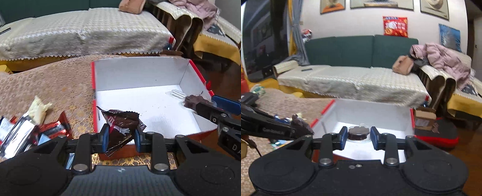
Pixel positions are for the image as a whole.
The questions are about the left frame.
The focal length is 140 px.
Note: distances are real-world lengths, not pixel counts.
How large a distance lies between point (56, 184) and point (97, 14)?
1.230 m

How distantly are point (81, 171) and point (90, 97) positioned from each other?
0.332 metres

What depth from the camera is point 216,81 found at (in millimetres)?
1216

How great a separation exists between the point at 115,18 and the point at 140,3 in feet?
1.084

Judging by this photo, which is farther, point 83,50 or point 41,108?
point 83,50

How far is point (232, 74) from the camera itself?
135.1 centimetres

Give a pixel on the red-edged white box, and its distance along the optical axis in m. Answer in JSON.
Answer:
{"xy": [141, 74], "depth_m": 0.374}

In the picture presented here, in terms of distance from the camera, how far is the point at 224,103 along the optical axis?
149 mm

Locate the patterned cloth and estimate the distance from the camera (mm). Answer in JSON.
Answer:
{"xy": [31, 85], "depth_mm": 390}

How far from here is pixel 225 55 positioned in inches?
41.06

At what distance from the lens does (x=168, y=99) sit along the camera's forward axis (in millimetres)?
390

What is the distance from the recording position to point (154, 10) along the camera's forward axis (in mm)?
1095

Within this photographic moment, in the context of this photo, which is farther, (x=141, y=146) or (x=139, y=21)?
(x=139, y=21)

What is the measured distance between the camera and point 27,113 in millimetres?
287

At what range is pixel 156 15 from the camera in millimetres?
1092

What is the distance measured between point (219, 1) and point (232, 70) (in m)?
1.800

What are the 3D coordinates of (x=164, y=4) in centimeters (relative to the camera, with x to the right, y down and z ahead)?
(37.2, -78.3, 92.0)

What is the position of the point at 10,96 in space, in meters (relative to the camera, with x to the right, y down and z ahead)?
(-0.368, -0.002, 0.352)

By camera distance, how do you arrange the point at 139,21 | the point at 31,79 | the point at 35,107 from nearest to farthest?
the point at 35,107 < the point at 31,79 < the point at 139,21
